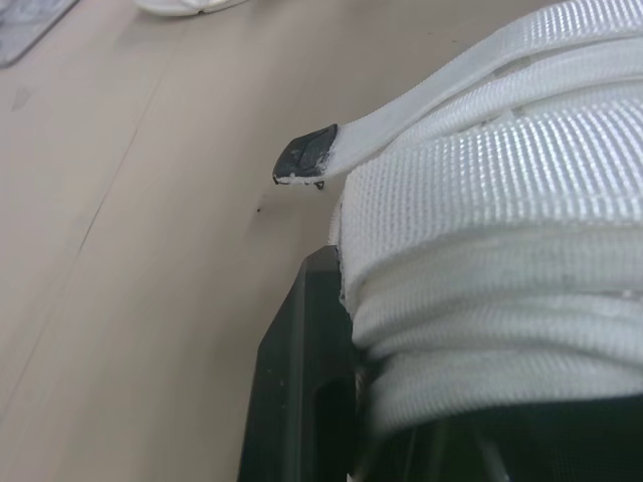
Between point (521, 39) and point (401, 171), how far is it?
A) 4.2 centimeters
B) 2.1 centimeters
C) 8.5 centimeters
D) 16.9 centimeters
A)
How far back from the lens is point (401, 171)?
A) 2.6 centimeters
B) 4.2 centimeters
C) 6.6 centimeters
C)
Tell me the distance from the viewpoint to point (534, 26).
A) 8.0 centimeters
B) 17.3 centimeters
A)
